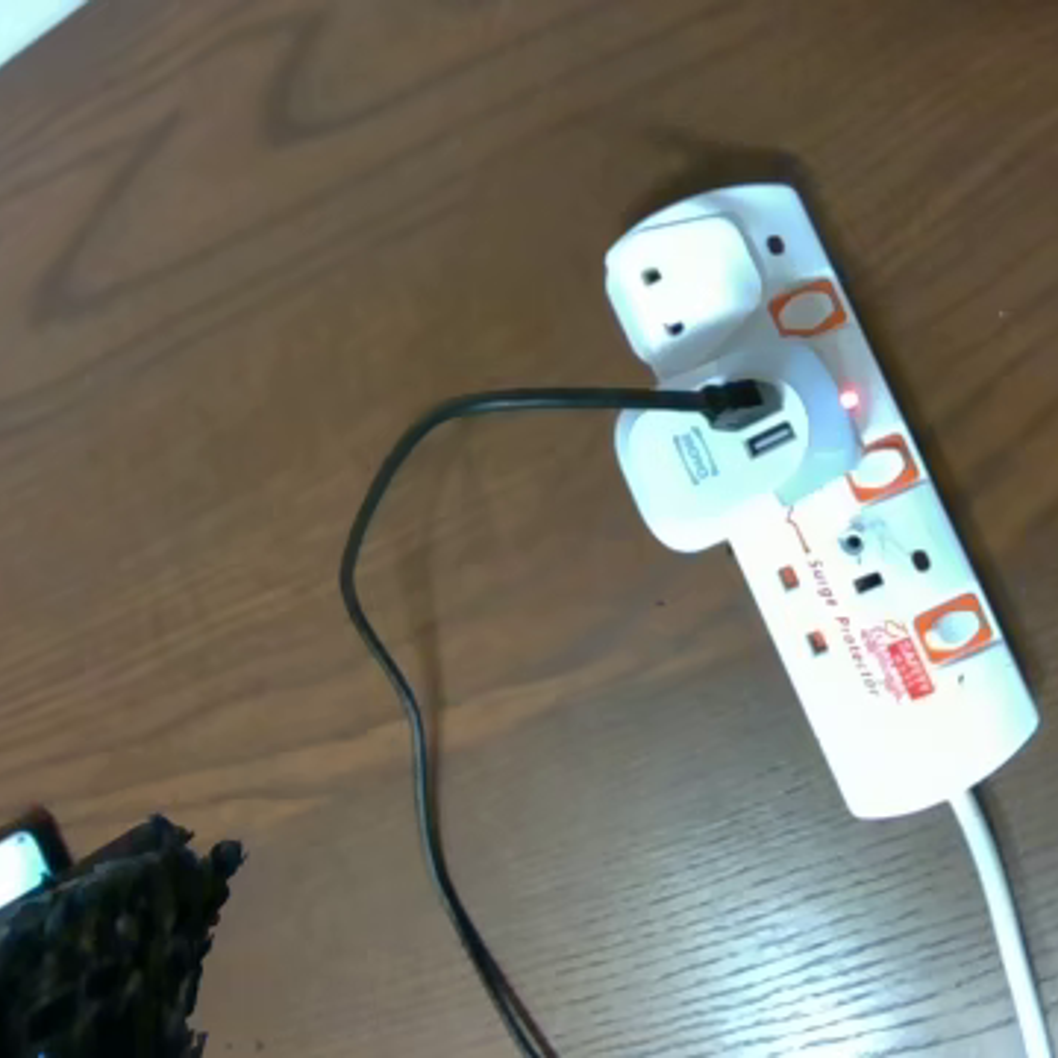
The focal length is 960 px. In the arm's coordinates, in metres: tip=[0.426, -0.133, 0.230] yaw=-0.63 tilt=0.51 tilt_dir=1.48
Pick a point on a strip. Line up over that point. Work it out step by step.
Strip: pixel (889, 636)
Going straight down, the gripper lands at: (830, 638)
Error right in the picture: about 0.018 m
Error up in the picture: about 0.001 m
Picture right, in the arm's axes = (cos(yaw), sin(yaw)) = (cos(-0.63), sin(-0.63)) = (0.808, -0.589)
Picture up, in the arm's axes = (-sin(yaw), cos(yaw)) = (0.589, 0.808)
Move = error right * picture right + error up * picture up = 0.018 * (0.808, -0.589) + 0.001 * (0.589, 0.808) = (0.015, -0.010) m
New position = tip + move = (0.426, -0.133) + (0.015, -0.010) = (0.441, -0.143) m
Length of the move = sqrt(0.015^2 + (-0.010)^2) = 0.018 m
Lined up already (within 0.02 m)? 0.018 < 0.02, so yes
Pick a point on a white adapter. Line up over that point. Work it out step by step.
White adapter: pixel (703, 480)
Going straight down, the gripper lands at: (830, 638)
Error right in the picture: about -0.034 m
Error up in the picture: about 0.048 m
Picture right, in the arm's axes = (cos(yaw), sin(yaw)) = (cos(-0.63), sin(-0.63)) = (0.808, -0.589)
Picture up, in the arm's axes = (-sin(yaw), cos(yaw)) = (0.589, 0.808)
Move = error right * picture right + error up * picture up = -0.034 * (0.808, -0.589) + 0.048 * (0.589, 0.808) = (0.001, 0.059) m
New position = tip + move = (0.426, -0.133) + (0.001, 0.059) = (0.427, -0.074) m
Length of the move = sqrt(0.001^2 + 0.059^2) = 0.059 m
Lined up already (within 0.02 m)? 0.059 >= 0.02, so no
